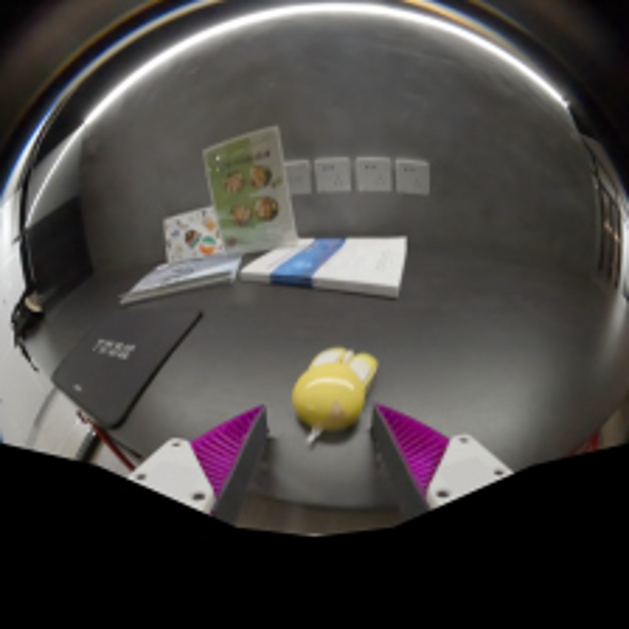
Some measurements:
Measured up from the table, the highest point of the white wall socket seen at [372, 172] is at 9 in.
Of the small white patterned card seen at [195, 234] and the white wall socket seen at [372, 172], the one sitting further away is the small white patterned card.
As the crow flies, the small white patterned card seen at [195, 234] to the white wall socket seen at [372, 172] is 21 in.
